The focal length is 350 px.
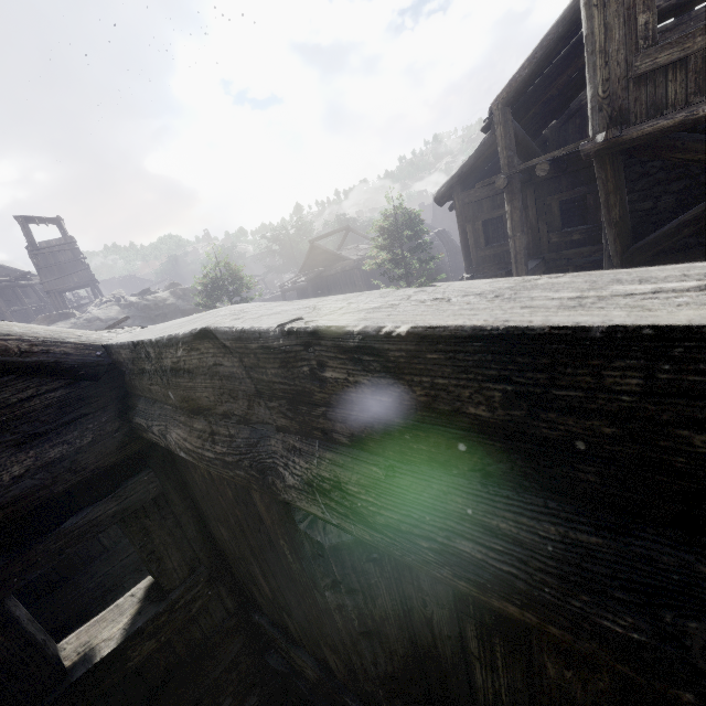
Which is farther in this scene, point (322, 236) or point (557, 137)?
point (322, 236)

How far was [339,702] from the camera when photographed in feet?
8.79

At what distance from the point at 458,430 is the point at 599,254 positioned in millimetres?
12676

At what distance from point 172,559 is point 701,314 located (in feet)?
12.1

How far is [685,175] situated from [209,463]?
33.8 feet

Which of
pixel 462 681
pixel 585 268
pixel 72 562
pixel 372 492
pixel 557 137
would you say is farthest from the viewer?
pixel 557 137

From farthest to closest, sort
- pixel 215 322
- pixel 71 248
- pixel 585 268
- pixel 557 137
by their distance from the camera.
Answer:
pixel 71 248, pixel 557 137, pixel 585 268, pixel 215 322

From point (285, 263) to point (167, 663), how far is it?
60292 mm

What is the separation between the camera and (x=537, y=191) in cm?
1112

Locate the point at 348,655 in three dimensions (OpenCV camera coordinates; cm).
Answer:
(-3, 191, 223)

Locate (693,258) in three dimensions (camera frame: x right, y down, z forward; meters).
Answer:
(7.30, -2.02, 7.57)

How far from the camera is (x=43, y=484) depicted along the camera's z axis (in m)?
2.20

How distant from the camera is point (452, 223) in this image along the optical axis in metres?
47.1

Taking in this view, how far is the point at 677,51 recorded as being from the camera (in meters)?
5.34

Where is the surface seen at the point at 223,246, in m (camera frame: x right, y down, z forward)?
(-23.73, -19.49, 64.62)

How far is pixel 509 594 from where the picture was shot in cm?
75

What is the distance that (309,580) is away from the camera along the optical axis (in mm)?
2047

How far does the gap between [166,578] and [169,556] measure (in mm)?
184

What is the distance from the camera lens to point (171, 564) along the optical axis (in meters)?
2.99

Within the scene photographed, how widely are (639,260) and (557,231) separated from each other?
366 cm

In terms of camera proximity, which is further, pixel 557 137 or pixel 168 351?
pixel 557 137

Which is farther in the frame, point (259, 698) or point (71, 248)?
point (71, 248)

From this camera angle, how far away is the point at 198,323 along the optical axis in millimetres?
1418
